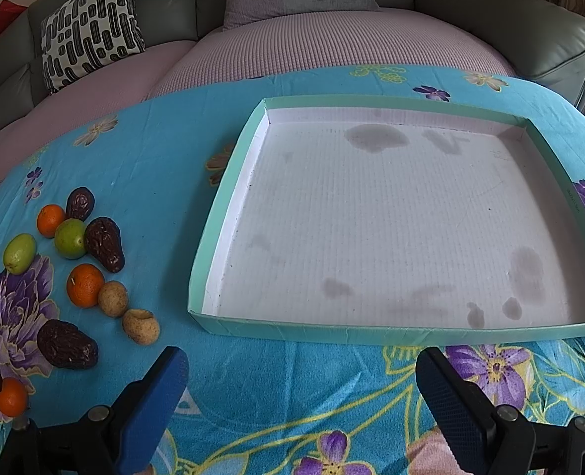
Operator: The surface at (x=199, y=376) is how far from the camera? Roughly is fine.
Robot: approximately 16 centimeters
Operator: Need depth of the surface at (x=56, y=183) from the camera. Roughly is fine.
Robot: approximately 33 centimeters
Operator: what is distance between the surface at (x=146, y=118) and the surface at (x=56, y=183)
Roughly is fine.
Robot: approximately 16 centimeters
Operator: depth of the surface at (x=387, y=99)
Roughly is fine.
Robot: approximately 27 centimeters
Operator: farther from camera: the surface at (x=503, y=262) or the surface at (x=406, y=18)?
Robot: the surface at (x=406, y=18)
